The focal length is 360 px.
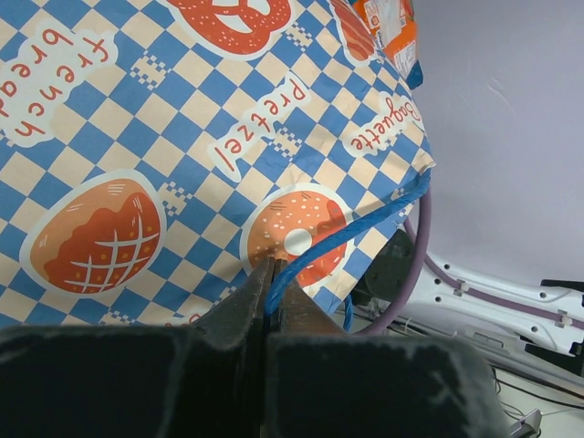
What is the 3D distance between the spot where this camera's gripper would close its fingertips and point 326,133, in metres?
0.059

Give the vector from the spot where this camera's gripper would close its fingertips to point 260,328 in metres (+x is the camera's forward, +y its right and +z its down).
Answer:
(-0.068, -0.008, 0.006)

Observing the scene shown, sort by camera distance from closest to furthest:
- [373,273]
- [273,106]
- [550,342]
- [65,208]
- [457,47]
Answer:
1. [65,208]
2. [273,106]
3. [373,273]
4. [550,342]
5. [457,47]

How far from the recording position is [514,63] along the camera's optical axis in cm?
65.2

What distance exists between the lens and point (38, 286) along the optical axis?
127 millimetres

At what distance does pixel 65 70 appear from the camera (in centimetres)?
12.6

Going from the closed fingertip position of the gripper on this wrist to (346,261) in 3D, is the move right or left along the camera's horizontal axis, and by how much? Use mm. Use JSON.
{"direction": "right", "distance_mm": 23}

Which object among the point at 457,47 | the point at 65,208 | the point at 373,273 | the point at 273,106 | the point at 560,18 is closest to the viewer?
the point at 65,208

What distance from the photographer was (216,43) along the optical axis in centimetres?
14.3

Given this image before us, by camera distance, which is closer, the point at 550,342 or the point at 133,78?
the point at 133,78

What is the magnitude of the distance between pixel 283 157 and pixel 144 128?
2.17 inches

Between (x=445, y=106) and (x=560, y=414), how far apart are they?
2.238ft

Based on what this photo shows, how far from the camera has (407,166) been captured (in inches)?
6.36

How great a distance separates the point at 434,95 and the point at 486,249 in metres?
0.348

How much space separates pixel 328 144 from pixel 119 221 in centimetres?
9.0

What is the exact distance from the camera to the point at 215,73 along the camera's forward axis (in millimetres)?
142

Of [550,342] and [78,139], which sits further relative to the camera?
[550,342]

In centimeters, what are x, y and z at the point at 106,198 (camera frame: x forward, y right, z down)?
(13.0, -6.8, -0.8)

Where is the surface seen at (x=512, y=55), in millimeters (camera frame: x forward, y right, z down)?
(651, 408, -307)

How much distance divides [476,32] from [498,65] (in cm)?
7.8

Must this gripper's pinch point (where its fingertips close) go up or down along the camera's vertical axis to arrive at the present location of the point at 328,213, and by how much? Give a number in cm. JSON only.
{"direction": "up", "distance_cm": 2.2}

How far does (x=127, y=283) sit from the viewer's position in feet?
0.446

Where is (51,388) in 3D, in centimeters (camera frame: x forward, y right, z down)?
(3.1, -2.1, 1.5)

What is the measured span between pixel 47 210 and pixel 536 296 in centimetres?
40.2

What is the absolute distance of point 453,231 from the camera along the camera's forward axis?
2.623ft

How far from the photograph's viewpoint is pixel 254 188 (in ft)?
0.486

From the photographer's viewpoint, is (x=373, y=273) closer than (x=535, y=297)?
Yes
